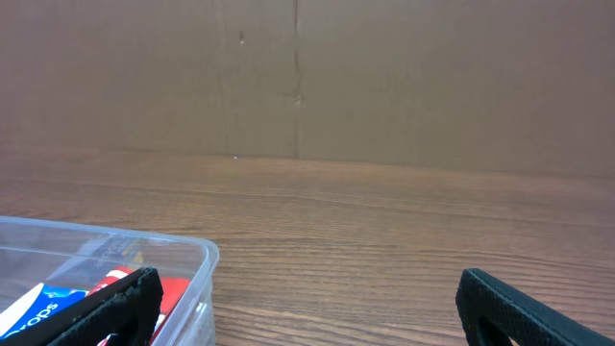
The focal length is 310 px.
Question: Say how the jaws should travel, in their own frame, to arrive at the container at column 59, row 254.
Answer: 22.8 cm to the left, 11.7 cm down, 15.5 cm forward.

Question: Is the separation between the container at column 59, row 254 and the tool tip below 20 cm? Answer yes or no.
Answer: No.

